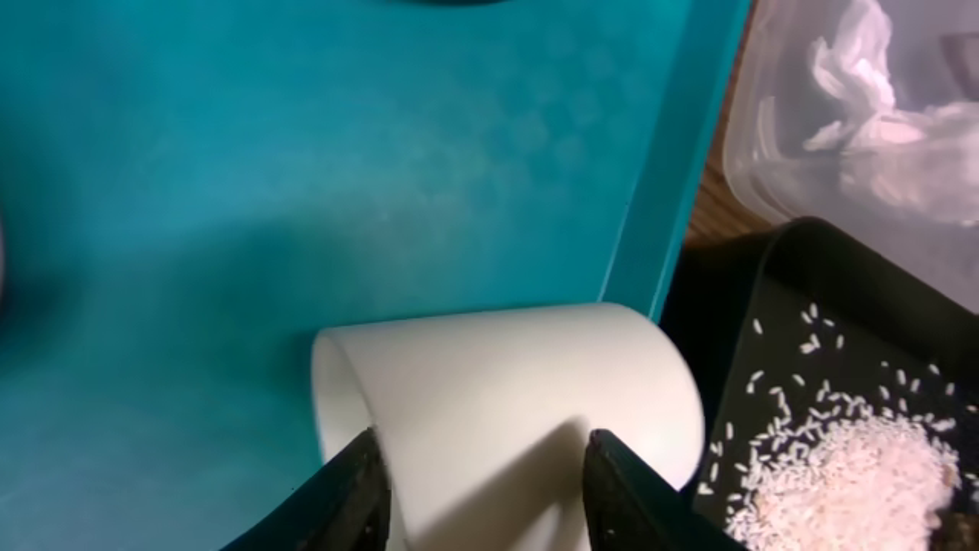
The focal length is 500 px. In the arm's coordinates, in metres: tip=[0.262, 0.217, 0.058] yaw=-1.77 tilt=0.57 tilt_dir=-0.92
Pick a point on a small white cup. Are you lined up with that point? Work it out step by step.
Small white cup: pixel (507, 381)
Going straight down, the gripper lands at: (484, 456)
Gap right in the image ≈ 0.005 m
Gap up in the image ≈ 0.013 m
Image right, in the arm's axes = (cos(yaw), sin(yaw)) = (cos(-1.77), sin(-1.77)) = (-0.198, -0.980)
Image up, in the arm's axes = (-sin(yaw), cos(yaw)) = (0.980, -0.198)
Move = gap right × image right + gap up × image up = 0.005 × (-0.198, -0.980) + 0.013 × (0.980, -0.198) = (0.012, -0.007) m
Target = tip + move = (0.262, 0.217) + (0.012, -0.007) = (0.274, 0.210) m
Distance to move = √(0.012² + (-0.007)²) = 0.014 m
Lined up (within 0.02 m)? 0.014 < 0.02, so yes
